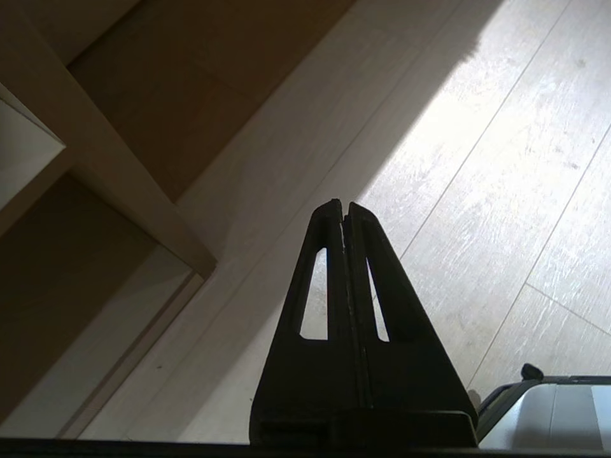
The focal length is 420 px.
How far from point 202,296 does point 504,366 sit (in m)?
0.51

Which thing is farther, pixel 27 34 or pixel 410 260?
pixel 410 260

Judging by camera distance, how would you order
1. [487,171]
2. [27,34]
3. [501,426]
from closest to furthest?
1. [27,34]
2. [501,426]
3. [487,171]

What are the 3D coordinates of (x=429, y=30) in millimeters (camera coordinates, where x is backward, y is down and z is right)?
(-883, -426, 267)

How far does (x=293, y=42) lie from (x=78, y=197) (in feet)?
1.73

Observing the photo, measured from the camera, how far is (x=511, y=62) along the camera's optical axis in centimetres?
85.4

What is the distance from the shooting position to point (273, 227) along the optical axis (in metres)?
0.74

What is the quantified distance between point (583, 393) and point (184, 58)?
876 millimetres

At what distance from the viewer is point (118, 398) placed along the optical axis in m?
0.65

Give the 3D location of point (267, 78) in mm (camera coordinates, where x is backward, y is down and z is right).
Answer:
(-847, -308, -77)

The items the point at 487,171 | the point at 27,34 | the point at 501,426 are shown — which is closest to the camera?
the point at 27,34

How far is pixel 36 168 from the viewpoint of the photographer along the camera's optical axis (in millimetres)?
303

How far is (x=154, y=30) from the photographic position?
0.89 meters

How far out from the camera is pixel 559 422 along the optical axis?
1.313 ft

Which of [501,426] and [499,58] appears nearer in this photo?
[501,426]

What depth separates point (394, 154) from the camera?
787 mm

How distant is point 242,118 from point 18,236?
17.25 inches

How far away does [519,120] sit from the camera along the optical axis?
2.653ft

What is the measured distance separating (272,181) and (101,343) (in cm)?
39.1

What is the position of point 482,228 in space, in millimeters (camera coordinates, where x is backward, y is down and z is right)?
(-736, -1, 318)

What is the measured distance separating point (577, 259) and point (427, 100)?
1.325 feet

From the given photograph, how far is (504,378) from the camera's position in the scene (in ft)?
2.13

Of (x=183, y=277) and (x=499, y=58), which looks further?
(x=499, y=58)
